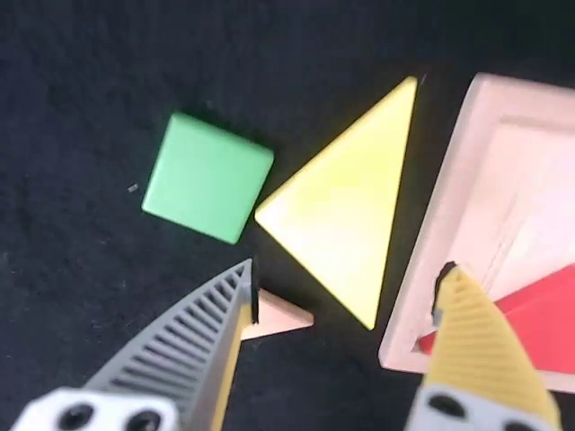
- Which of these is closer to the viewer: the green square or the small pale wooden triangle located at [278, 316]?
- The green square
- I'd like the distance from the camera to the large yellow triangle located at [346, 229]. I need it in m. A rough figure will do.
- 0.15 meters
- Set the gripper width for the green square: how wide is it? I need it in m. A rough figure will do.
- 0.03 meters
